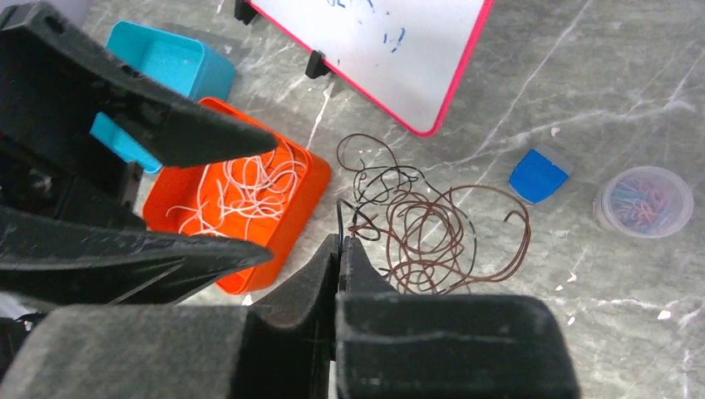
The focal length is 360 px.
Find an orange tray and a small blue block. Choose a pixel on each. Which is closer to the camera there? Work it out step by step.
Orange tray: pixel (175, 189), depth ≈ 48.4 cm
Small blue block: pixel (542, 172), depth ≈ 34.8 cm
Depths: 34.8 < 48.4
Answer: small blue block
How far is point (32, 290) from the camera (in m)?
0.134
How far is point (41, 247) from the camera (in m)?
0.125
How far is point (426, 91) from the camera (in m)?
0.335
